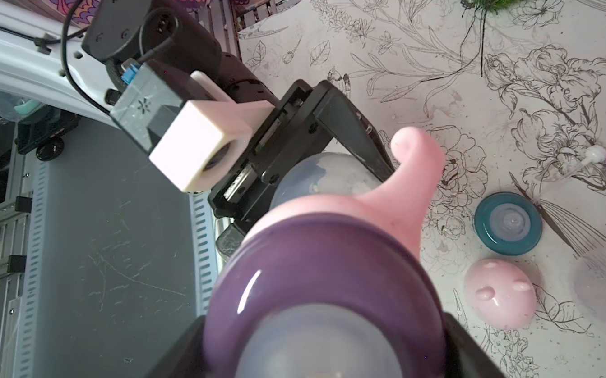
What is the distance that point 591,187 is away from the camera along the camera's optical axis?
32.8cm

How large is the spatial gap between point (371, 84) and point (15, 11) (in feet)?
1.278

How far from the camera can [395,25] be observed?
45.5cm

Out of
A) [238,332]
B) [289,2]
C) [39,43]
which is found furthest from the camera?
[289,2]

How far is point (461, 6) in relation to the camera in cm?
42.0

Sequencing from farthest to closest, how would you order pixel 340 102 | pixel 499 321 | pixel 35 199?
pixel 35 199
pixel 499 321
pixel 340 102

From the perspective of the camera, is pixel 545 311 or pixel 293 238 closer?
pixel 293 238

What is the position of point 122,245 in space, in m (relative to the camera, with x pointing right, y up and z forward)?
(-0.310, -0.089, 0.561)

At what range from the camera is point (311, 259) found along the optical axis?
0.077 meters

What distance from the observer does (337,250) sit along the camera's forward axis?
0.253ft

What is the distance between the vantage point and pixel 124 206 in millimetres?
578

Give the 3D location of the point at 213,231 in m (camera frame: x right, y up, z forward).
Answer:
(-0.140, -0.060, 0.501)

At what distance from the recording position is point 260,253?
8.1 cm

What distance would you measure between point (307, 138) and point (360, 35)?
1.202ft

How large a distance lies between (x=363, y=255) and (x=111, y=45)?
18.8 centimetres

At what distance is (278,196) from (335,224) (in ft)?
0.357

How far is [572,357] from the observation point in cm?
31.3

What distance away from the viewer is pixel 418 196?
0.350 ft

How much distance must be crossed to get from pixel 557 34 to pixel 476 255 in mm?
295

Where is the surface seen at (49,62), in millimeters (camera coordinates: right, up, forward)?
(-193, 92, 239)

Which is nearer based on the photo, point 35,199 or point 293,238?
point 293,238

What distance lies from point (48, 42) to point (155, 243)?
0.356 m

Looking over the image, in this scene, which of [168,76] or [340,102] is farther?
[340,102]
